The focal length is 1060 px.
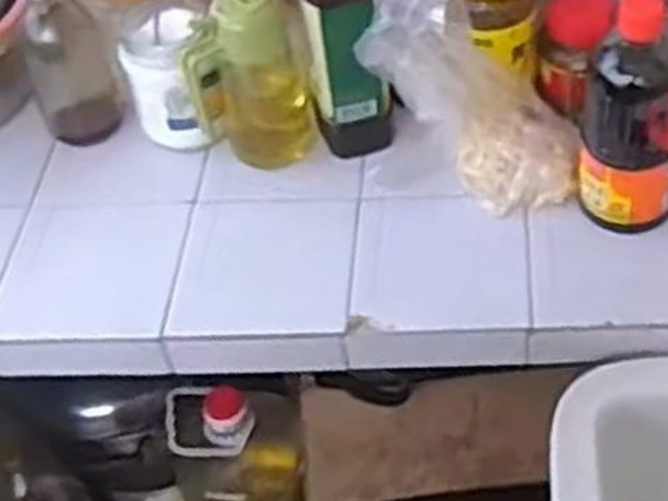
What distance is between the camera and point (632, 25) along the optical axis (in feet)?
2.582

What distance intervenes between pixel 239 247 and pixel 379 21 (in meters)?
0.250

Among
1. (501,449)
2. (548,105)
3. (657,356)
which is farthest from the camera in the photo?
(501,449)

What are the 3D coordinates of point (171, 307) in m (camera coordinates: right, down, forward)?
(-0.134, 0.047, 0.923)

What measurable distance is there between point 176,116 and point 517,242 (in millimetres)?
332

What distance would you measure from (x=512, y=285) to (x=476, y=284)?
31mm

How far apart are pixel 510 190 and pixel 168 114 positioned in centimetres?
32.2

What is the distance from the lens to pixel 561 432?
0.823 meters

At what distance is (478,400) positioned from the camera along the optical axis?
1225mm

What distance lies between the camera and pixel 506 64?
92.7 centimetres

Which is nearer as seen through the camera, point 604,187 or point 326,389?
point 604,187

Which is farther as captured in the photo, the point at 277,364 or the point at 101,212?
the point at 101,212

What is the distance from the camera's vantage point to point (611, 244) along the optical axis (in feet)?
2.960

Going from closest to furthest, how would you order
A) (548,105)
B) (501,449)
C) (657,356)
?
(657,356) → (548,105) → (501,449)

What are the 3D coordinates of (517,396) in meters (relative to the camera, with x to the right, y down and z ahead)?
(0.211, 0.167, 1.221)

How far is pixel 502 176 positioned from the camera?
3.040 feet

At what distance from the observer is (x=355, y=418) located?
1.257 metres

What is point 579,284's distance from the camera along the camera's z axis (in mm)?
874

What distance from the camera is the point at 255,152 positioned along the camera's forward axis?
1.017m

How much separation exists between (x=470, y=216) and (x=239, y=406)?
0.447 metres

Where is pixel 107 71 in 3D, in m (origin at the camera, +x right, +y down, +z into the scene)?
(-0.213, -0.172, 1.035)

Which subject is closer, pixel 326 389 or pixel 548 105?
pixel 548 105

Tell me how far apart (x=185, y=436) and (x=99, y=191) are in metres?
0.392
